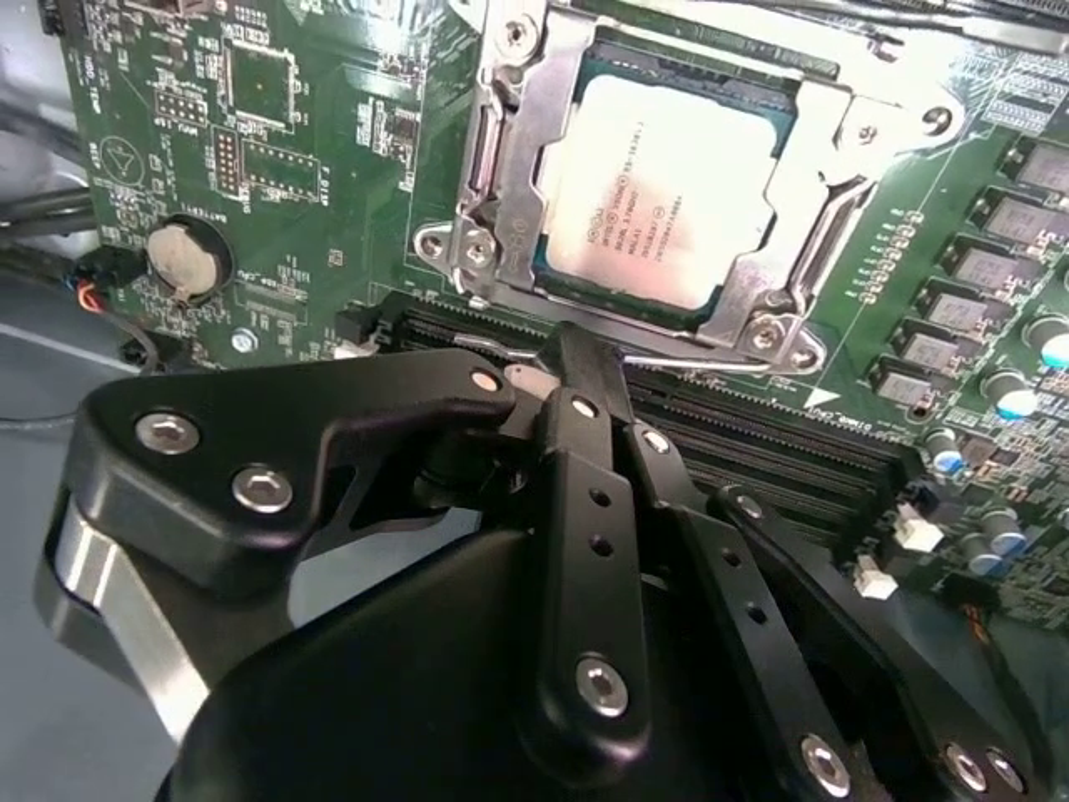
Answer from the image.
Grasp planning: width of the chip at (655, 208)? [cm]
4.9 cm
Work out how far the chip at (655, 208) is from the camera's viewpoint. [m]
0.140 m
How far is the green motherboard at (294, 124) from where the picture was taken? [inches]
6.1 in
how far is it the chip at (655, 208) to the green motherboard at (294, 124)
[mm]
87 mm
